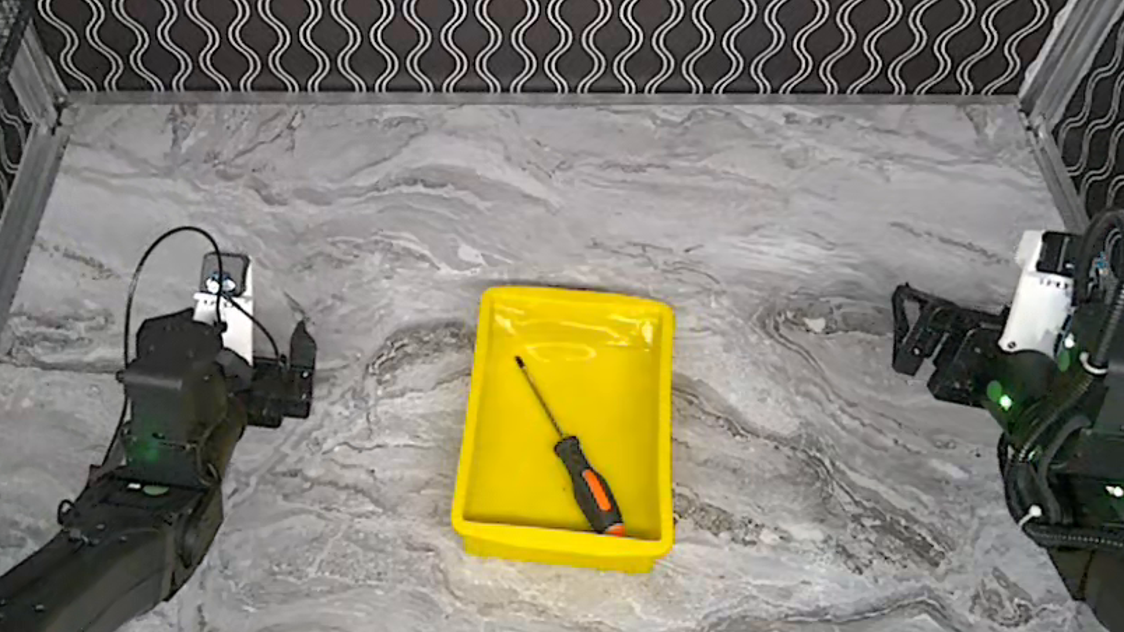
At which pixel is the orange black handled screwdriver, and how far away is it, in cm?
(596, 494), 89.3 cm
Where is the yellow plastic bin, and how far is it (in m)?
(604, 367), 1.007 m
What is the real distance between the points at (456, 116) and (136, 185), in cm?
36.7
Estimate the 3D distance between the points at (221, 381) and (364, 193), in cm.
45.5
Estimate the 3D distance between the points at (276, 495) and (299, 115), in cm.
46.8
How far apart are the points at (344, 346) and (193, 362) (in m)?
0.34
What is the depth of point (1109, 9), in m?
1.13
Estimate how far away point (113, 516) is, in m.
0.64
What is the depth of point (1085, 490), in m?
0.62
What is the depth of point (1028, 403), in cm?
70.8
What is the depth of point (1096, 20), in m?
1.14
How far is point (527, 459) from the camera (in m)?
0.94
